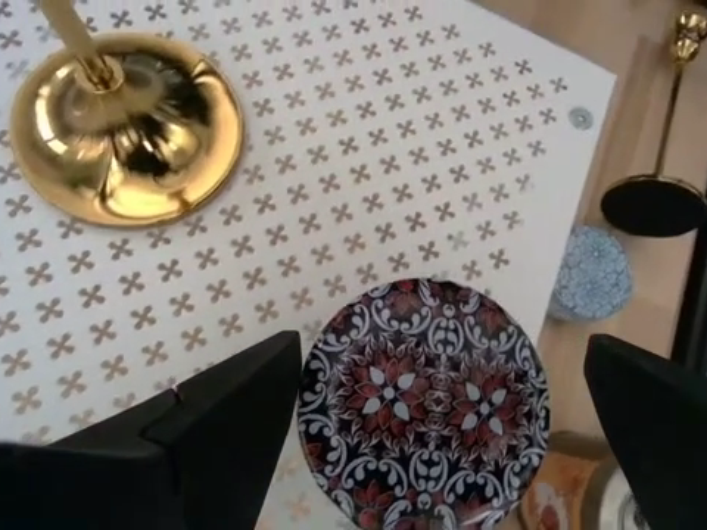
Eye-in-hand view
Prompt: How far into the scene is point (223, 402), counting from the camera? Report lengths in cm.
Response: Looking through the camera, point (223, 402) is about 7.3 cm away.

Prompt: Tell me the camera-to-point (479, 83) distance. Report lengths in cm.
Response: The camera is separated from point (479, 83) by 18.6 cm.

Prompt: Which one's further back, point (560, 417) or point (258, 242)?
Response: Out of point (560, 417) and point (258, 242), the one further from the camera is point (560, 417).

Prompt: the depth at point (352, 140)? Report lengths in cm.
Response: From the viewpoint of this photo, point (352, 140) is 17.1 cm away.

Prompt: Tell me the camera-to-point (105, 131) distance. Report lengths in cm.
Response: The range from the camera to point (105, 131) is 14.8 cm.

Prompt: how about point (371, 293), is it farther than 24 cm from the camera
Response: No.

